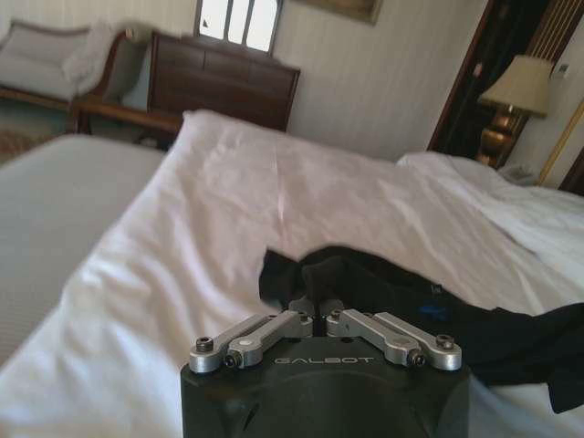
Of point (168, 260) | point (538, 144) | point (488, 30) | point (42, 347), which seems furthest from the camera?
point (488, 30)

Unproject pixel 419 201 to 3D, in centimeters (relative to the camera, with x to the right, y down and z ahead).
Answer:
(41.3, -7.3, 117.2)

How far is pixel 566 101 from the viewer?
88.74 inches

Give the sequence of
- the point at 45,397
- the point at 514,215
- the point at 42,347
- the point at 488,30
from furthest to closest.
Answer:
the point at 488,30, the point at 514,215, the point at 42,347, the point at 45,397

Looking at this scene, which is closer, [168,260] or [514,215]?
[168,260]

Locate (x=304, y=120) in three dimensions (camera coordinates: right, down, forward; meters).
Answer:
(0.115, -1.015, 3.560)

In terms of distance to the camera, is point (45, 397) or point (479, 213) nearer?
point (45, 397)

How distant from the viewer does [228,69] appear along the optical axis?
9.383ft

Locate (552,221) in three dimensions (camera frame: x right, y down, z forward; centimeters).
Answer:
(81.3, -0.7, 111.4)

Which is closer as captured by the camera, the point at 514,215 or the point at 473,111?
the point at 514,215

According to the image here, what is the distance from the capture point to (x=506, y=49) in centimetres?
317.6

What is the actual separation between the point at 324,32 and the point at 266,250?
3186mm

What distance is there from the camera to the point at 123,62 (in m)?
2.659

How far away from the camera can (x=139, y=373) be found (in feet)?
1.201

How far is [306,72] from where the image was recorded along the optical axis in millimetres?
3368

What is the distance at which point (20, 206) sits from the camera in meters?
0.897

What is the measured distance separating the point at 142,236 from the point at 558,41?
2972 mm

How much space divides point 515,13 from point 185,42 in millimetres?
2823

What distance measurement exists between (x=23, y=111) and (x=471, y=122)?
13.080 ft

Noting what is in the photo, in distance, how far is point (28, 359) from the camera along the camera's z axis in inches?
14.23

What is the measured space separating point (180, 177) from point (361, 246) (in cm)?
47.2

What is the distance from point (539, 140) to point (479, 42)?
140.6cm

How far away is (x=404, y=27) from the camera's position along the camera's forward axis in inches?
129.39
